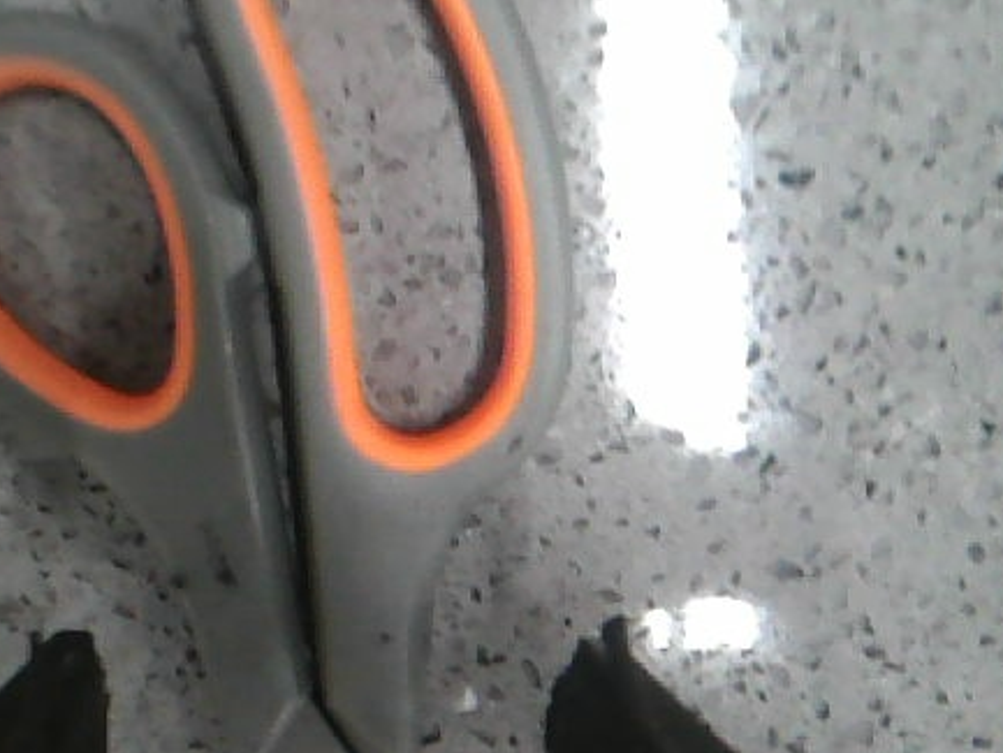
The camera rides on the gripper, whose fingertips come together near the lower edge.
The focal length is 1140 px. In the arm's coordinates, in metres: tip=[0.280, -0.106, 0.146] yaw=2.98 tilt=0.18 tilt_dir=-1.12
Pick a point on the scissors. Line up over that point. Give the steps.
Scissors: pixel (304, 589)
Where the gripper would land: (344, 644)
Error right in the picture ≈ -0.006 m
Error up in the picture ≈ 0.005 m
Picture right, in the arm's axes = (cos(yaw), sin(yaw)) = (cos(2.98), sin(2.98)) = (-0.987, 0.161)
Picture up, in the arm's axes = (-sin(yaw), cos(yaw)) = (-0.161, -0.987)
Move = error right · picture right + error up · picture up = -0.006 · (-0.987, 0.161) + 0.005 · (-0.161, -0.987) = (0.005, -0.006) m
Target = tip + move = (0.280, -0.106) + (0.005, -0.006) = (0.285, -0.112) m
Distance to move = √(0.005² + (-0.006)²) = 0.008 m
Lined up already (within 0.02 m)? 0.008 < 0.02, so yes
